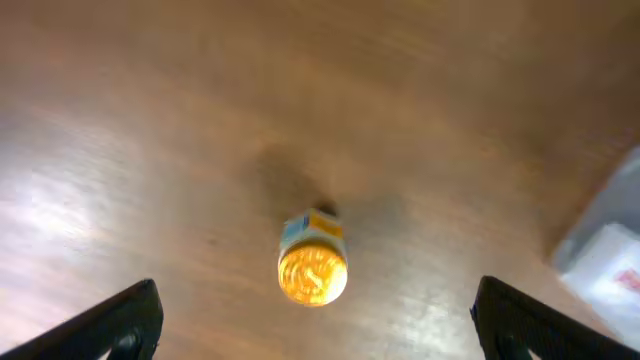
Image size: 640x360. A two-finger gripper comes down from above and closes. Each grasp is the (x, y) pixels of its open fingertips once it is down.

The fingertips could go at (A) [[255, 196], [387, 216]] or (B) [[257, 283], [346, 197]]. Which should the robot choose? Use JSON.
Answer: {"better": "B", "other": "slips"}

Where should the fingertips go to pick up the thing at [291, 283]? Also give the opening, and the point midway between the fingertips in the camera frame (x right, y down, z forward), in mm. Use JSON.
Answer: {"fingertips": [[266, 248], [359, 253]], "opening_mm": 63, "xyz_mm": [-5, 47, 218]}

